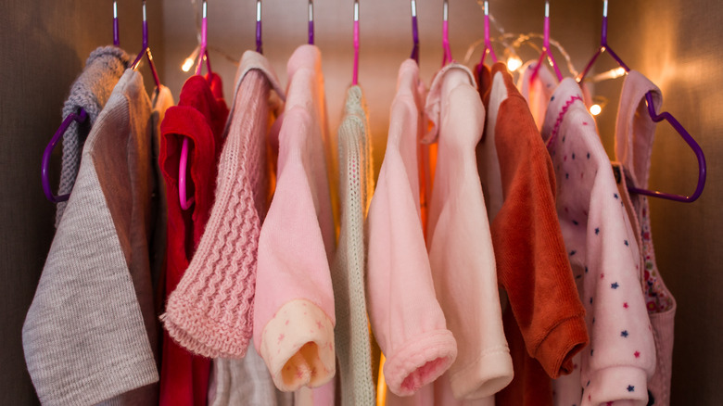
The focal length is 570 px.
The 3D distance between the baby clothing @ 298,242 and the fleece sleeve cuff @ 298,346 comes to 79 millimeters.
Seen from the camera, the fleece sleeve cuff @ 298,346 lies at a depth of 365 millimeters.
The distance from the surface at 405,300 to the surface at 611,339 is 161 millimeters.
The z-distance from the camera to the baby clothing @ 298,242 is 412 millimeters.
